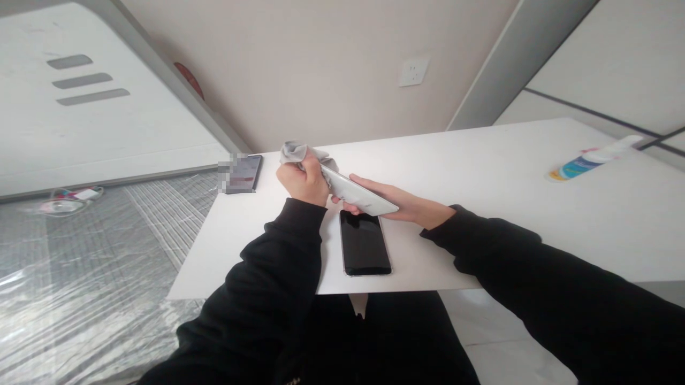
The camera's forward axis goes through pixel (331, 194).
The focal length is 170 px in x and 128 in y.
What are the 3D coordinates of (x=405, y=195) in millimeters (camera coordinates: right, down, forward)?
(100, 1, 229)

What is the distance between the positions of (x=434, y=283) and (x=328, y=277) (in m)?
0.14

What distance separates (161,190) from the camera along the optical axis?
73.2 centimetres

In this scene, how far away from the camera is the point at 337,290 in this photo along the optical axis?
0.24 meters

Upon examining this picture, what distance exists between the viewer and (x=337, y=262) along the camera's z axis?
26.5 cm

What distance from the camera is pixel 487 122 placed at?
0.67 m

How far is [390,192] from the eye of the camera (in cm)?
22.7

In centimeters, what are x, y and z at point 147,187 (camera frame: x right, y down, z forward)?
(-82.8, -4.4, 76.1)

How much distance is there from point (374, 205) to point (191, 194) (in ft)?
2.52

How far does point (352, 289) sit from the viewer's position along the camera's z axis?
237mm

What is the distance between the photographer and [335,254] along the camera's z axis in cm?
27.5

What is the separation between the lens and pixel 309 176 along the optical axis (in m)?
0.21

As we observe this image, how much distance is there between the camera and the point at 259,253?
221 millimetres

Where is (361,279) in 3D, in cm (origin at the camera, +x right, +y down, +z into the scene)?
(4.3, 16.1, 24.4)

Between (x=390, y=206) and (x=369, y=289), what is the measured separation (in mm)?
153

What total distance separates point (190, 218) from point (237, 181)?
35.5cm
